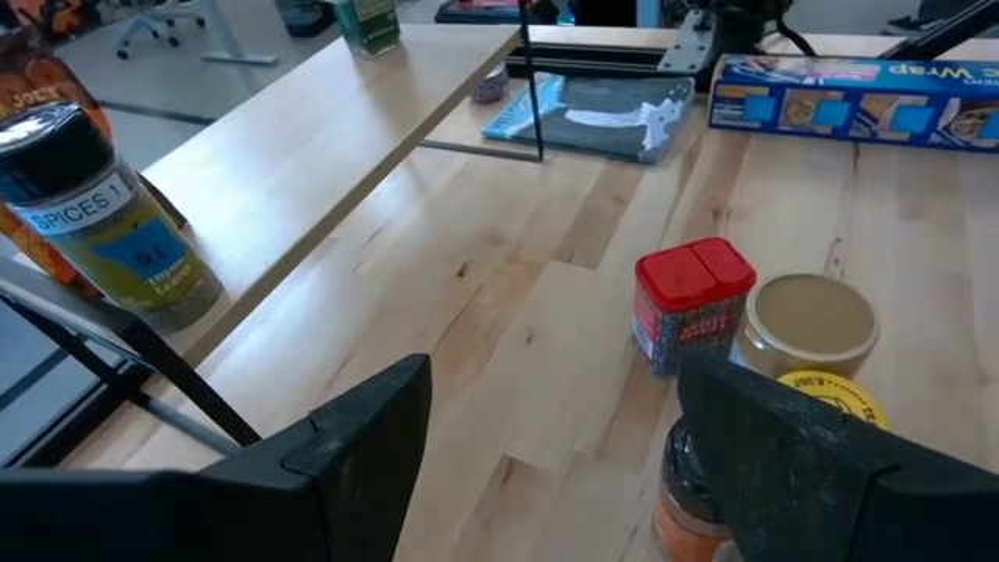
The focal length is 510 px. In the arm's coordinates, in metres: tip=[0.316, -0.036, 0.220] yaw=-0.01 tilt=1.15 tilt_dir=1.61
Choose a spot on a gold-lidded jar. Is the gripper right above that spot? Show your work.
Gold-lidded jar: pixel (809, 328)
Going straight down, the gripper lands: below the picture
Offset right in the picture ≈ 0.125 m
Offset up in the picture ≈ 0.095 m
Picture right, in the arm's axes = (cos(yaw), sin(yaw)) = (cos(-0.01), sin(-0.01)) = (1.000, -0.010)
Picture up, in the arm's axes = (-sin(yaw), cos(yaw)) = (0.010, 1.000)
Move = offset right · picture right + offset up · picture up = 0.125 · (1.000, -0.010) + 0.095 · (0.010, 1.000) = (0.126, 0.094) m
Target = tip + move = (0.316, -0.036) + (0.126, 0.094) = (0.442, 0.058) m
Distance to move = √(0.126² + 0.094²) = 0.157 m
Lined up (within 0.02 m)? 0.157 ≥ 0.02, so no
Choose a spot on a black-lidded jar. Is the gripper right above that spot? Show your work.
Black-lidded jar: pixel (74, 192)
Going straight down, the gripper lands: below the picture
Offset right in the picture ≈ -0.181 m
Offset up in the picture ≈ 0.102 m
Picture right, in the arm's axes = (cos(yaw), sin(yaw)) = (cos(-0.01), sin(-0.01)) = (1.000, -0.010)
Picture up, in the arm's axes = (-sin(yaw), cos(yaw)) = (0.010, 1.000)
Move = offset right · picture right + offset up · picture up = -0.181 · (1.000, -0.010) + 0.102 · (0.010, 1.000) = (-0.180, 0.104) m
Target = tip + move = (0.316, -0.036) + (-0.180, 0.104) = (0.136, 0.068) m
Distance to move = √((-0.180)² + 0.104²) = 0.208 m
Lined up (within 0.02 m)? 0.208 ≥ 0.02, so no
